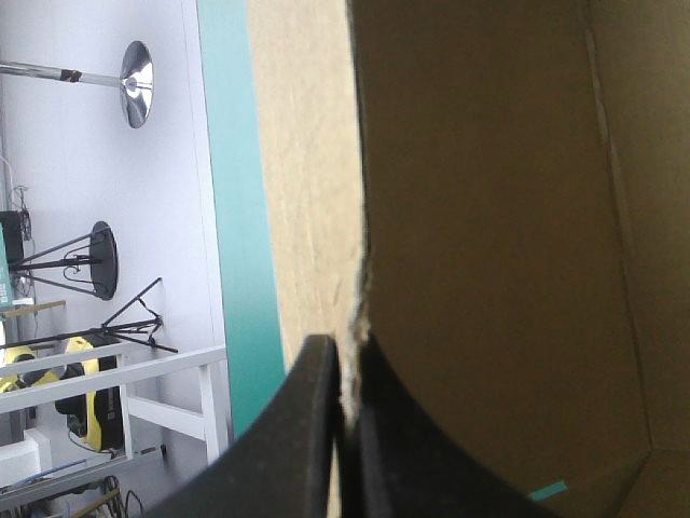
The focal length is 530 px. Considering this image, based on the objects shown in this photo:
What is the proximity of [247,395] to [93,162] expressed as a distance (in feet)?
13.47

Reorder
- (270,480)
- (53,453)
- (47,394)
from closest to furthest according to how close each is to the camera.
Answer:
(270,480) → (47,394) → (53,453)

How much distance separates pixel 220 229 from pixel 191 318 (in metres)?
2.79

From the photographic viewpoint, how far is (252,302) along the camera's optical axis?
19.45 inches

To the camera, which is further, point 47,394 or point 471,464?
point 47,394

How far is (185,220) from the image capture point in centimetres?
314.9

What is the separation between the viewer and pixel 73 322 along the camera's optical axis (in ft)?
15.19

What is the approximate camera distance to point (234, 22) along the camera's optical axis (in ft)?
1.56

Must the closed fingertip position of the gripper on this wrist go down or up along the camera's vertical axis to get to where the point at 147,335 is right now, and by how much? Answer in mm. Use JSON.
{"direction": "down", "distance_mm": 661}

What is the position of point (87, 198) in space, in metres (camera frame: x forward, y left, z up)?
(4.255, 2.000, 0.272)

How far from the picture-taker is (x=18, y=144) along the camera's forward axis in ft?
17.11

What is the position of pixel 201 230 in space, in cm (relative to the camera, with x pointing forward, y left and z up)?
(303.2, 79.2, 1.1)

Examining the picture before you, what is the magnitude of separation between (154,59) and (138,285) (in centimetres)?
149.4

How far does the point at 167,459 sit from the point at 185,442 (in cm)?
33.7

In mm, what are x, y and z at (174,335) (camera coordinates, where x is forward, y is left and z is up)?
(3336, 1037, -641)

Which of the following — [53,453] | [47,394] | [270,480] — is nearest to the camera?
[270,480]

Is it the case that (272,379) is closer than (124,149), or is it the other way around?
(272,379)

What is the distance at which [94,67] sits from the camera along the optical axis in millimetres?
3986

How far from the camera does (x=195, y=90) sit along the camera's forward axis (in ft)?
9.76

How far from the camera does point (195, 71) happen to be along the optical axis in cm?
295.5

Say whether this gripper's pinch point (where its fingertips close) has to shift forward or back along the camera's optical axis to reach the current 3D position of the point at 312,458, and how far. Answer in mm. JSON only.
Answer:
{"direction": "back", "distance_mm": 49}

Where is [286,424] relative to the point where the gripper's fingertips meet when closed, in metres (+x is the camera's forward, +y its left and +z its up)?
(-0.040, 0.010, 0.003)

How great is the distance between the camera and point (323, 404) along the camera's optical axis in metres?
0.09

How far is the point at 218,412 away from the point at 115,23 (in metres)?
2.66

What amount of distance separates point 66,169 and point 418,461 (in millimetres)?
5108

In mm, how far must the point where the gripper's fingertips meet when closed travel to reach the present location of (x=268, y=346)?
373

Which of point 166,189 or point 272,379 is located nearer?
point 272,379
